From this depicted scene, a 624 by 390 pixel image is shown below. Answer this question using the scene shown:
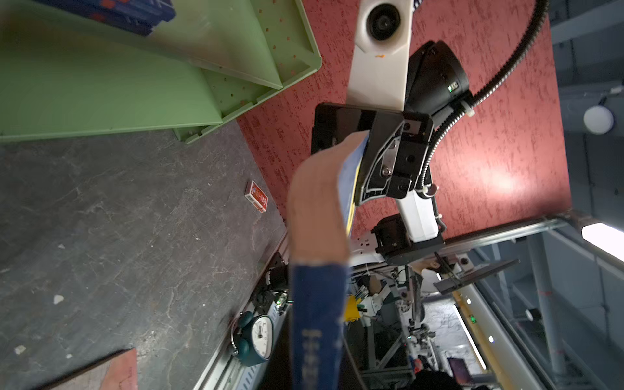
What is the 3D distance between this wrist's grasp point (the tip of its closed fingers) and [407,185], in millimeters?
147

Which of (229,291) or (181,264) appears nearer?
(181,264)

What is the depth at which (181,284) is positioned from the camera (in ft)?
1.336

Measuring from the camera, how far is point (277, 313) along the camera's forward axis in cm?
63.5

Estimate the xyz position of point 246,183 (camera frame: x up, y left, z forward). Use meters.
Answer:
(0.032, 0.204, 0.708)

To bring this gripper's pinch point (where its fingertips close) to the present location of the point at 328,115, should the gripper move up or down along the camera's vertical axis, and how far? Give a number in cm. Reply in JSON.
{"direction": "up", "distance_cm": 11.4}

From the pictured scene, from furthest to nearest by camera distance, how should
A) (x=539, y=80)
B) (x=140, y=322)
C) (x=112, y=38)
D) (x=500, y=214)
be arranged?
1. (x=500, y=214)
2. (x=539, y=80)
3. (x=140, y=322)
4. (x=112, y=38)

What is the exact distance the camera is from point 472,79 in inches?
26.09

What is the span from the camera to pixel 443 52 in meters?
0.212

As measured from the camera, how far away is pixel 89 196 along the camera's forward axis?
1.057ft

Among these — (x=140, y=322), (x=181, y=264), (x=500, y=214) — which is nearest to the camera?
(x=140, y=322)

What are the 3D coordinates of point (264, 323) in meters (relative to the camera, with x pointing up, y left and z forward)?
(-0.273, 0.101, 0.495)

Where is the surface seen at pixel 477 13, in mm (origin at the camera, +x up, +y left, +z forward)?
(473, -470, 614)

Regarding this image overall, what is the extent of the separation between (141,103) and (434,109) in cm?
37.4

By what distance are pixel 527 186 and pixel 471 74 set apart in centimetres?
40.1

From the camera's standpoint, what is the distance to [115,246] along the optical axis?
0.332 m

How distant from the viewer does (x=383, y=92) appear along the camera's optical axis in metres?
0.180

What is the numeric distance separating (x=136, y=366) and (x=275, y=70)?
48.3 centimetres

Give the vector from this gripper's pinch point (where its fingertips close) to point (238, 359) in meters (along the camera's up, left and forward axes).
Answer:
(-0.271, 0.147, 0.361)

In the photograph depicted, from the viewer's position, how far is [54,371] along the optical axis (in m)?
0.246

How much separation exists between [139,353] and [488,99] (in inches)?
39.12

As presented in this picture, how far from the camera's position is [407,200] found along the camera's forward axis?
0.354 meters

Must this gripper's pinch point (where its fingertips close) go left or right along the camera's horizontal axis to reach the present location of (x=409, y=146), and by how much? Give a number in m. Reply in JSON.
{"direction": "right", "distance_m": 0.088}

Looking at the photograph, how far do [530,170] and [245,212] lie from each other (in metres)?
0.919

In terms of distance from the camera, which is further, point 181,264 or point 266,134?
point 266,134

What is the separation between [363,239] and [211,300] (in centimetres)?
35.4
